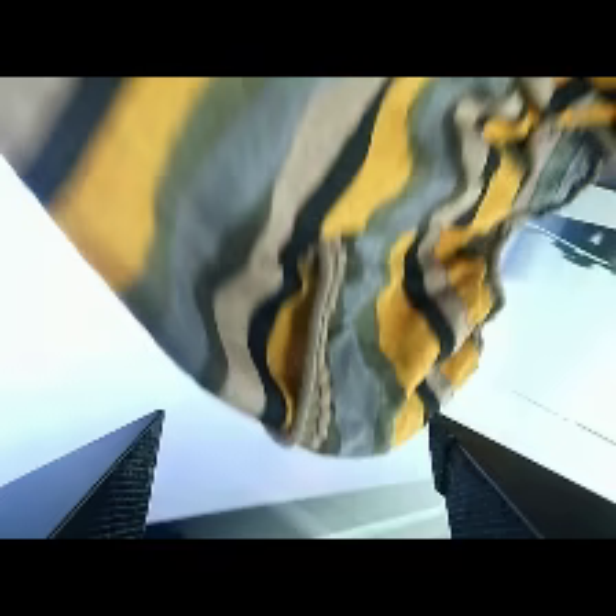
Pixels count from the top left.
**Question:** Given the spot at pixel [199, 523] and the spot at pixel [48, 336], return the one farther from the camera.
**Answer:** The spot at pixel [199, 523].

**Question:** What's the distance from my viewpoint to the spot at pixel [53, 259]?
**Answer:** 18.6 centimetres.

**Question:** Let me know the depth of the spot at pixel [116, 361].
**Answer:** 22.1 centimetres.

**Question:** Distance of the spot at pixel [97, 325] from the lens?
**Answer:** 20.8 centimetres.

**Question:** What's the depth to the spot at pixel [64, 259]?
**Answer:** 18.8 centimetres.

**Question:** How far is the spot at pixel [81, 298] from me, looking through this camera?
**Answer:** 19.8 centimetres.

**Question:** Measure how far the spot at pixel [81, 298] and the spot at pixel [116, 361] are from each other.
**Answer:** 3.1 centimetres.

**Question:** how far the spot at pixel [53, 259] from the spot at pixel [199, 523]
**Answer:** 16.1 centimetres.

